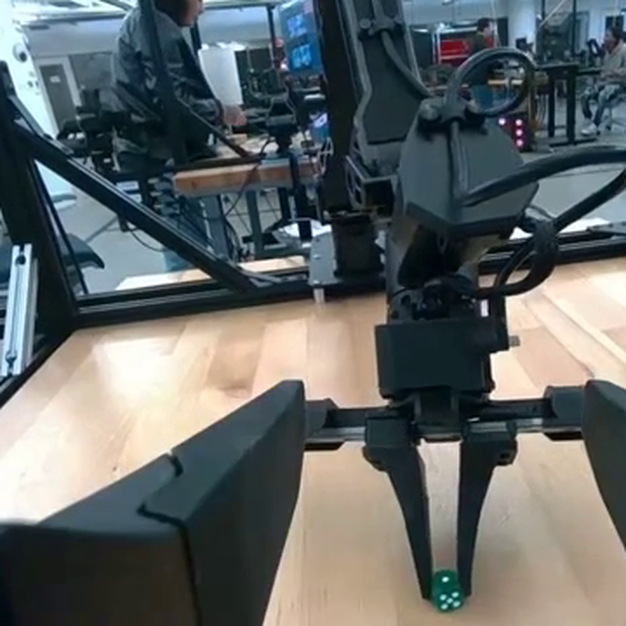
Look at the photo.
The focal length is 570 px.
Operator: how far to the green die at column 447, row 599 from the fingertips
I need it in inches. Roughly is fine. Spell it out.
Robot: Eight inches.
